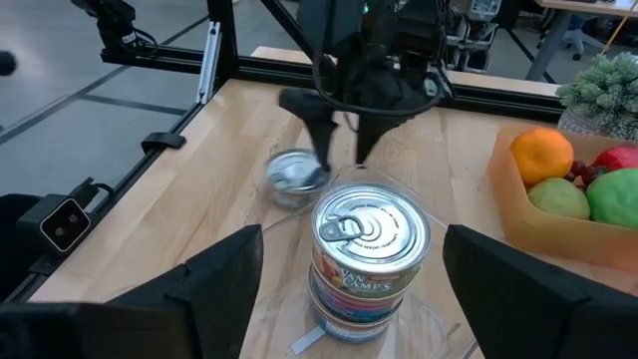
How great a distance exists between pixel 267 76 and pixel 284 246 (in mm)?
408

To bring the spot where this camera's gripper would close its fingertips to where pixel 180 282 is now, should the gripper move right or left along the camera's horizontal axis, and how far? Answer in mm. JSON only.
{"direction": "left", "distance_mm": 39}

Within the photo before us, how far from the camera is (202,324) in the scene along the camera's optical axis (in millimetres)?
65

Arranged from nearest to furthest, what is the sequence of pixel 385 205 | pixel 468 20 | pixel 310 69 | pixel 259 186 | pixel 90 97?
pixel 385 205 < pixel 259 186 < pixel 310 69 < pixel 468 20 < pixel 90 97

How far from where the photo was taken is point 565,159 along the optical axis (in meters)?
0.373

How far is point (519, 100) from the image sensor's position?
2.004ft

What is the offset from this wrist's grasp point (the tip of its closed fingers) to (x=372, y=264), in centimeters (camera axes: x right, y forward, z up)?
(2.1, 8.8, -3.2)

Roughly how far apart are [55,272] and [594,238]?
1.779 ft

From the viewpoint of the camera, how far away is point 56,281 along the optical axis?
1.011 ft

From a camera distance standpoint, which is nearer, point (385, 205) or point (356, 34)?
point (385, 205)

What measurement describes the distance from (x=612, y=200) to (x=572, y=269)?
0.275 ft

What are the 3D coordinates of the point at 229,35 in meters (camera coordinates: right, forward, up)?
(-0.168, 0.597, 0.272)

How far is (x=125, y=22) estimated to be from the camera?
63.9 cm

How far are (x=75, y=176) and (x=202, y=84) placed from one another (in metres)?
1.453

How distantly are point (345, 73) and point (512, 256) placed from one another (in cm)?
29.6

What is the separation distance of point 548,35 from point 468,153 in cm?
222.5

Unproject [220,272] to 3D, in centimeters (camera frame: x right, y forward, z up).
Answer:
(-2.2, 7.3, -2.0)

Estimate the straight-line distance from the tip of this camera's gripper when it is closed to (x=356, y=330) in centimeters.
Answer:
17.3

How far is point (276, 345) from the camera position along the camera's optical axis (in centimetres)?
27.7

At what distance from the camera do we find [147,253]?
338mm

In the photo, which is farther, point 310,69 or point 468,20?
point 468,20

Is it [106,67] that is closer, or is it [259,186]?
[259,186]

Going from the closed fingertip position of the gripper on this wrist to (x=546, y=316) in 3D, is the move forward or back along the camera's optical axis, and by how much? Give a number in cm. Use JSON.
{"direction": "back", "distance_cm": 4.6}

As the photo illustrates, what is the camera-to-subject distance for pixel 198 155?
46.5cm

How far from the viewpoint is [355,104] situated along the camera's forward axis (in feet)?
1.124

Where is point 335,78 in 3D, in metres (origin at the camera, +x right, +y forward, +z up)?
(0.016, 0.348, 0.112)

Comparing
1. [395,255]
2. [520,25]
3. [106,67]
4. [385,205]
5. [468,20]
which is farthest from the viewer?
[520,25]
